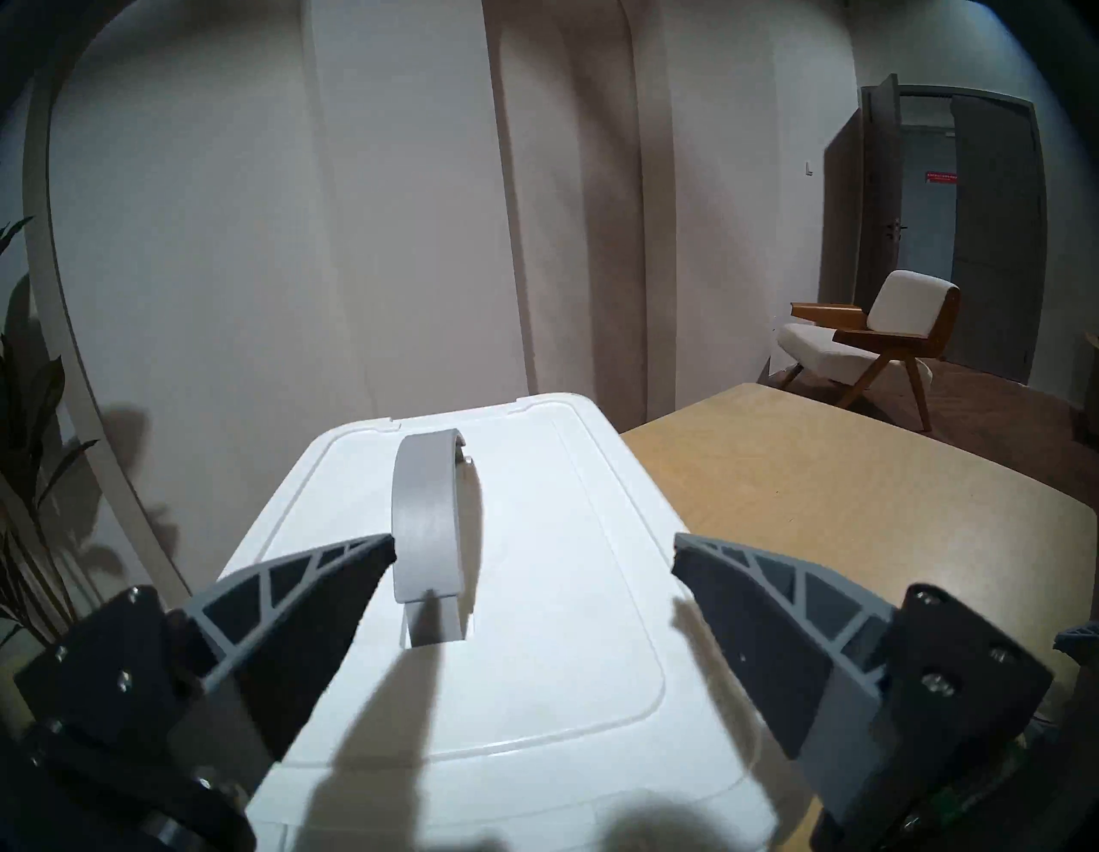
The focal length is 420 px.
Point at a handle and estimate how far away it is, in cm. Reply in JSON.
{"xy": [424, 524], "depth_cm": 15.6}
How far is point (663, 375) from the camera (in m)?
2.047
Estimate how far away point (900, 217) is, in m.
2.879
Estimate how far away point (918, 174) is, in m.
2.896
